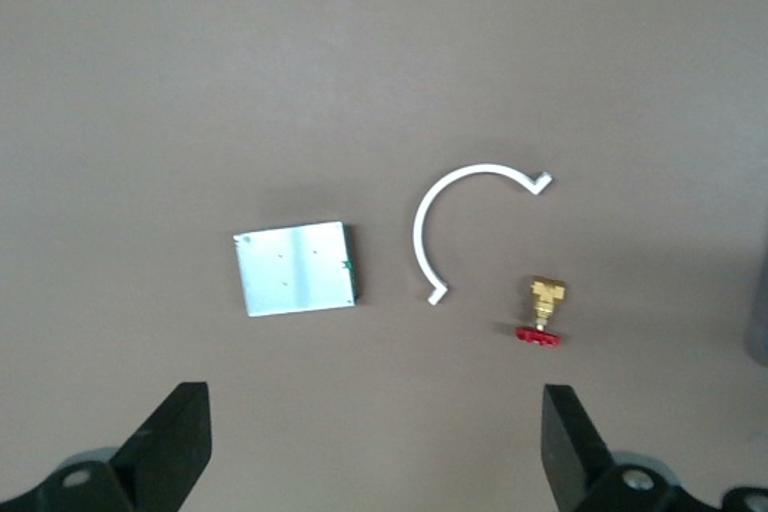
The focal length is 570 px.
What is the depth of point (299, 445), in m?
0.713
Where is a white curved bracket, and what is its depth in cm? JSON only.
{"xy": [534, 184], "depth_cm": 63.1}
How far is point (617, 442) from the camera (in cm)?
66.6
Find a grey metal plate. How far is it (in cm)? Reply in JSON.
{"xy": [295, 269], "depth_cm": 65.6}
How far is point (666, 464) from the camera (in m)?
0.662
